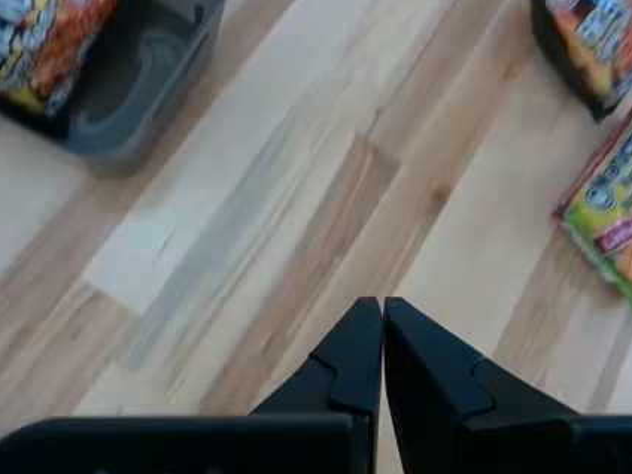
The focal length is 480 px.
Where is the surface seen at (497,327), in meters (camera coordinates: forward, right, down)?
(0.346, 0.132, 0.066)

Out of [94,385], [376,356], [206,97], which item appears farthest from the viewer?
[206,97]

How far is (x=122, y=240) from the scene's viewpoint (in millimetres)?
298

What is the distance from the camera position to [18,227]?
285 mm

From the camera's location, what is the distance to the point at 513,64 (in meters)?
0.384

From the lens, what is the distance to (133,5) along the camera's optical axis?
316mm

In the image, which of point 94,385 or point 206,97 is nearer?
point 94,385

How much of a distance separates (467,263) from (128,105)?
25.4 centimetres

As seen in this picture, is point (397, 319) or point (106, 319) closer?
point (397, 319)

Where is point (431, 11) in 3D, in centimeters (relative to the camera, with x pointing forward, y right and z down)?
(37.3, 9.1, -17.7)

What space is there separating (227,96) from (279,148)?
49mm

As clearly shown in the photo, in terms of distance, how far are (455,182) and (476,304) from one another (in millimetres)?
91

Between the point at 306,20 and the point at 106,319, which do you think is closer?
the point at 106,319

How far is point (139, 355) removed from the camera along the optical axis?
0.290m

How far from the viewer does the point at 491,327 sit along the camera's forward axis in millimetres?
346

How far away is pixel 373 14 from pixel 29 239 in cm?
28.0

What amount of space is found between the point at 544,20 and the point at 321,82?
178 mm

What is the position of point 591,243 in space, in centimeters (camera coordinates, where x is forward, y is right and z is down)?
(35.1, 20.6, 0.5)

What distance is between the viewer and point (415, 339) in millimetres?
82

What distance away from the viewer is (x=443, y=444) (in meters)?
0.065

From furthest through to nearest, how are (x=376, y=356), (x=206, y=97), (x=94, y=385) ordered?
(x=206, y=97)
(x=94, y=385)
(x=376, y=356)

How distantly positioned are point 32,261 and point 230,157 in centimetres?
13.2

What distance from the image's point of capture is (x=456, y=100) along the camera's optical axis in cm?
36.7
